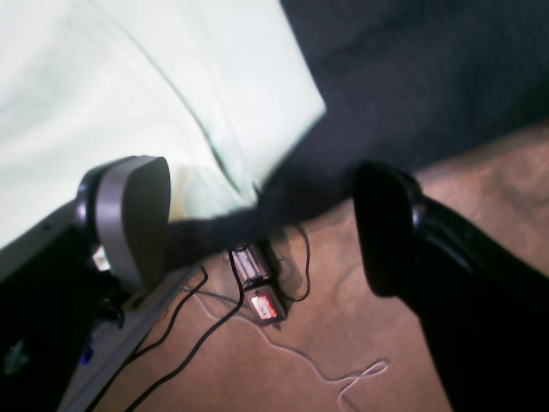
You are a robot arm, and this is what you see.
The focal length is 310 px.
point 219,376 vs point 266,106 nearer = Point 266,106.
distance from camera to point 143,182 = 8.2 centimeters.
depth at point 217,185 = 15.0 centimeters.
